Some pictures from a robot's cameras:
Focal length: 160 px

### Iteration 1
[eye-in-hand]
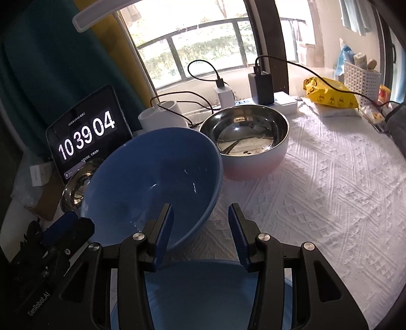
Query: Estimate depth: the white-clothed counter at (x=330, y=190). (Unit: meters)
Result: 0.153 m
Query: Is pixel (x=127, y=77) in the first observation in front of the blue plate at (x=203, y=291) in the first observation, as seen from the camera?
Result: no

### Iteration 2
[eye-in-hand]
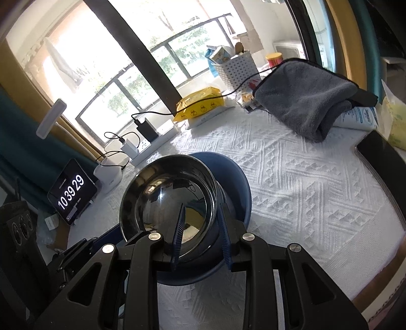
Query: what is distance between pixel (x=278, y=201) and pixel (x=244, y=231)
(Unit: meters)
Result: 0.134 m
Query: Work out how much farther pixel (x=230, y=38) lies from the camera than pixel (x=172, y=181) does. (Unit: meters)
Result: 1.383 m
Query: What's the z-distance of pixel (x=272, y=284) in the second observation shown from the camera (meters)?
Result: 0.044 m
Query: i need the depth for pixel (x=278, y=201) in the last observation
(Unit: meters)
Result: 0.192 m
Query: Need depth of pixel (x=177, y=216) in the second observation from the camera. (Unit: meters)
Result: 0.102 m
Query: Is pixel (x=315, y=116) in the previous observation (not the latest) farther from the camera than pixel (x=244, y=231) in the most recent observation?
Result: yes
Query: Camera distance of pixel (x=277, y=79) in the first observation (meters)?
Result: 0.378 m
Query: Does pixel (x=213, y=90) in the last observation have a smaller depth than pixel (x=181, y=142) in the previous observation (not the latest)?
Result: no
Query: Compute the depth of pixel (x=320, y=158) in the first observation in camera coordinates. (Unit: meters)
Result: 0.192 m
